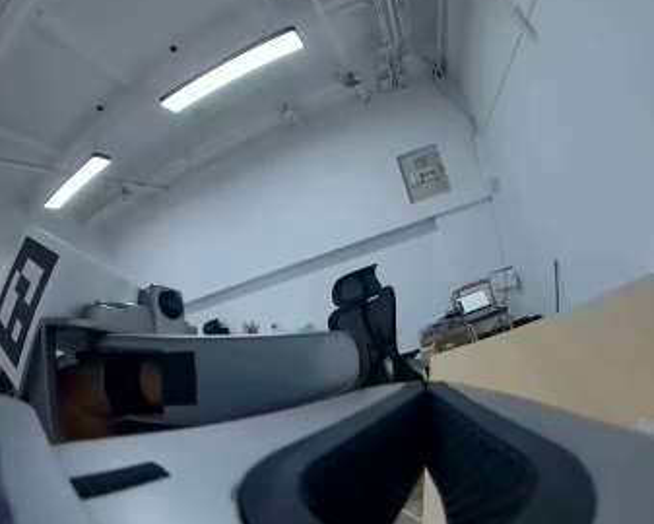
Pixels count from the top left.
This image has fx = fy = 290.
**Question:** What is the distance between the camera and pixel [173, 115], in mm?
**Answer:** 2999 millimetres

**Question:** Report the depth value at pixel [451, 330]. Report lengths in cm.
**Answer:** 266.1 centimetres

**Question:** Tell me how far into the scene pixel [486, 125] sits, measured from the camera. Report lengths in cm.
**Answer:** 223.9 centimetres

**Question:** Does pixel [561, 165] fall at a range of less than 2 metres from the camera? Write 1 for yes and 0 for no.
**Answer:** 1

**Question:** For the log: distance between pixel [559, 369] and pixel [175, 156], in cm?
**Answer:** 423.1 centimetres

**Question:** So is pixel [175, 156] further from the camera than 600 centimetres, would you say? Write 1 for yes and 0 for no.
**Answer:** 0

